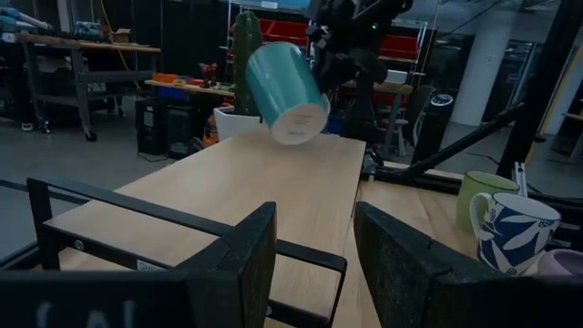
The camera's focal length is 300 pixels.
how far is the blue mug located at (519,226) away from the gripper tips
Measure in meters. No need to be exact.

Roughly 0.43 m.

You're trying to reach the teal-blue mug located at (292,105). Move left or right?

Left.

